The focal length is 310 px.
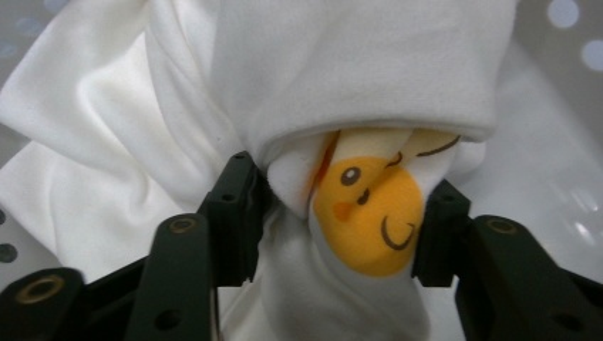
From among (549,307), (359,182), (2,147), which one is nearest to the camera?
(549,307)

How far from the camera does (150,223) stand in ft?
0.34

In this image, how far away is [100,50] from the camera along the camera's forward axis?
12.2cm

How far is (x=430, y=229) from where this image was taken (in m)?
0.08

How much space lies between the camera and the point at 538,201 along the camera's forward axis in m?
0.10

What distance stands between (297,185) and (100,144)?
0.293 ft

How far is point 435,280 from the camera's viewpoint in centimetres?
8.0

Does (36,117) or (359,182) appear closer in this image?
(359,182)

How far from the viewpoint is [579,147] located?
10.0 cm

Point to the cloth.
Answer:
(356, 78)

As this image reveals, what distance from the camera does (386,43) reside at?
66 millimetres

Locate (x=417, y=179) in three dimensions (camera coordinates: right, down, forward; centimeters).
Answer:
(2.9, 0.2, 7.8)

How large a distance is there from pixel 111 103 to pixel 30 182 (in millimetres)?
50

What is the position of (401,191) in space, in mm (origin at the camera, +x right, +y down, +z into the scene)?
(25, 5, 78)

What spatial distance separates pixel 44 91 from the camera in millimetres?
113

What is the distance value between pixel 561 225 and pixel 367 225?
72mm

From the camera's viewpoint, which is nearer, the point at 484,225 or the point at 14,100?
the point at 484,225

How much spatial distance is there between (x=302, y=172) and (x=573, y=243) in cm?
9.2
